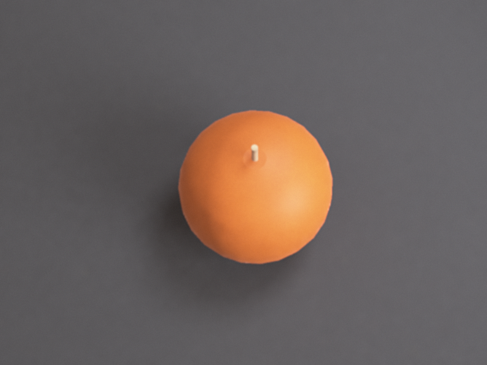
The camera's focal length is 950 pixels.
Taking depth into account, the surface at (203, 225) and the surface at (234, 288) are 0.04 m apart.
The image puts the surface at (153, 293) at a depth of 0.41 m.
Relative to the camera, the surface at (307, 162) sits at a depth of 0.37 m.
